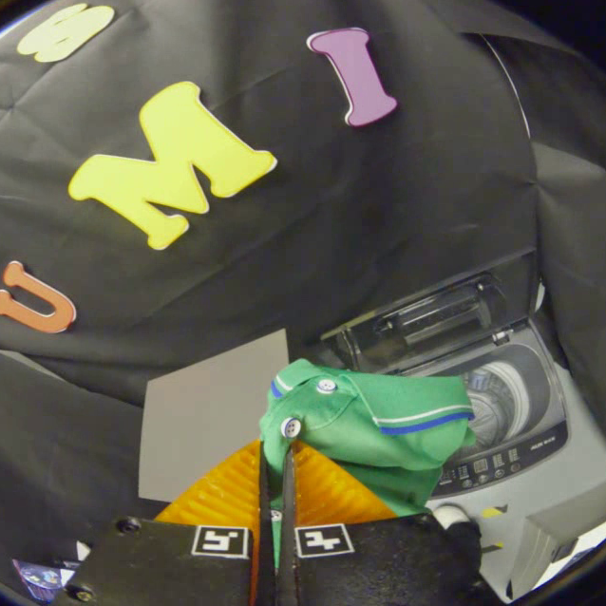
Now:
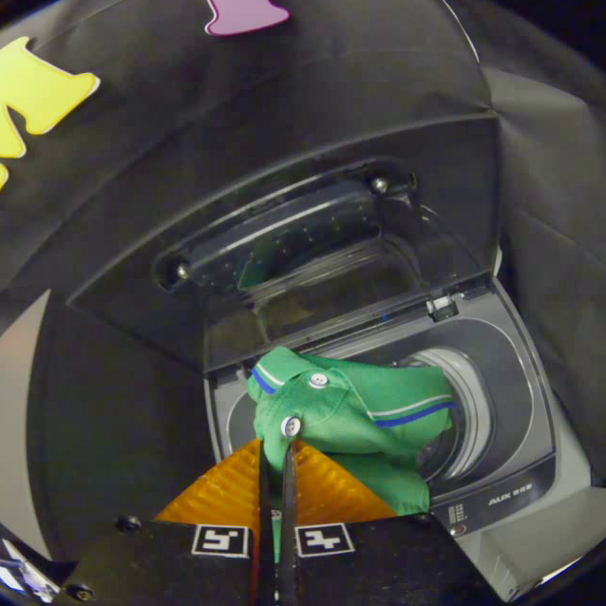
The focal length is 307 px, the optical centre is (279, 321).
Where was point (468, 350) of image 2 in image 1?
[515, 363]
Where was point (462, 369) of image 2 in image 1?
[512, 374]
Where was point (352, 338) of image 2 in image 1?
[455, 358]
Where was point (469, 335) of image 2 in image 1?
[516, 354]
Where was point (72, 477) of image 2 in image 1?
hidden
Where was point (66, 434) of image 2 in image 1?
hidden
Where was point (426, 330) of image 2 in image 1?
[494, 352]
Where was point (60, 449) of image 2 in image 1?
hidden
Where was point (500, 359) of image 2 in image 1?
[533, 369]
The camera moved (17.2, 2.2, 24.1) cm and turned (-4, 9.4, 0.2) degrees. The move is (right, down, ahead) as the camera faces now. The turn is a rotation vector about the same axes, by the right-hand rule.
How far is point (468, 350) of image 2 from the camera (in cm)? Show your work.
In image 1: (515, 363)
Lens distortion: too large to triangulate
Depth by eye: about 30.6 cm
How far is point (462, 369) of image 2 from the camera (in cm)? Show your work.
In image 1: (512, 374)
Lens distortion: too large to triangulate
Depth by eye: about 30.7 cm
